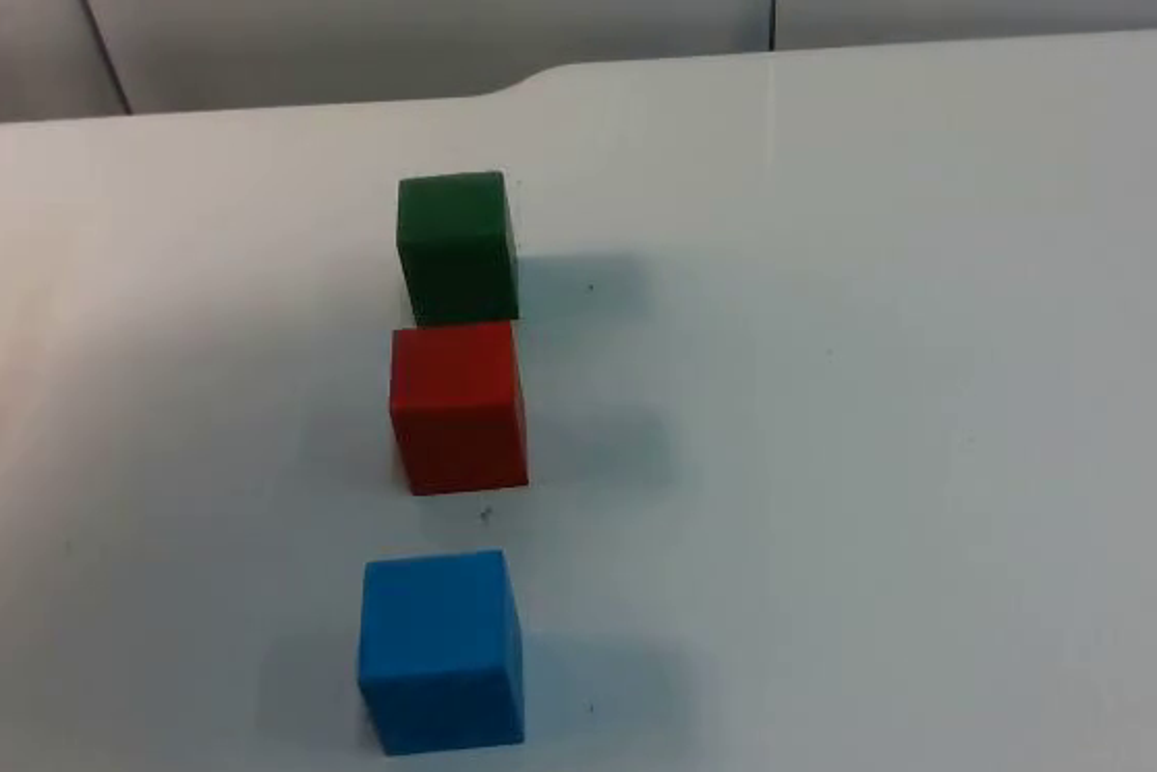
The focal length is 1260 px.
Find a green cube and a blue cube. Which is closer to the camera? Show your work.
Green cube: at (457, 231), depth ≈ 56.4 cm
Blue cube: at (442, 640), depth ≈ 41.7 cm
Compare the depths: 41.7 < 56.4
Closer to the camera: blue cube
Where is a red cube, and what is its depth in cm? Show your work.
Location: (457, 397)
Endpoints: (449, 327), (463, 491)
Size in pixels = √((463 - 449)² + (491 - 327)²) = 165 px
True size ≈ 6.7 cm
Distance = focal length × true size / size in pixels = 1260 × 6.7 / 165 = 51.2 cm
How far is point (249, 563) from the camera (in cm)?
50.8
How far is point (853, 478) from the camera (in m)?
0.523
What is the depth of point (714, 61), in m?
0.752
